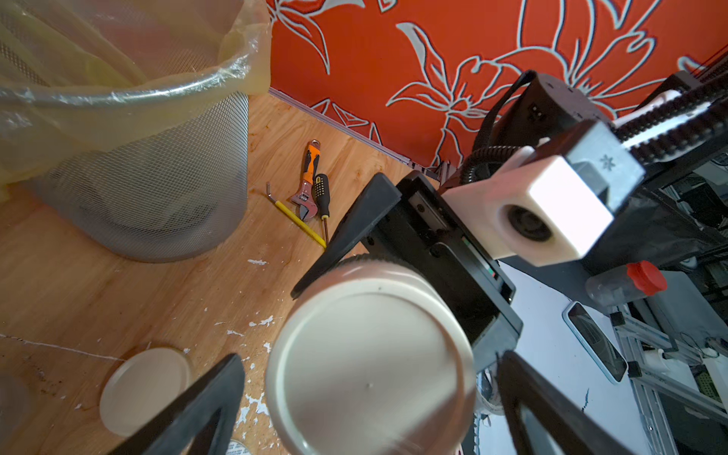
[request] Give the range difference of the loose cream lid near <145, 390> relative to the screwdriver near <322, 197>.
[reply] approx. -21.1 cm
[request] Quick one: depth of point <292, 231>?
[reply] approx. 46.7 cm
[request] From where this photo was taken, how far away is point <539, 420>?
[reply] approx. 7.2 cm
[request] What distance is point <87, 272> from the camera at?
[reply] approx. 33.9 cm
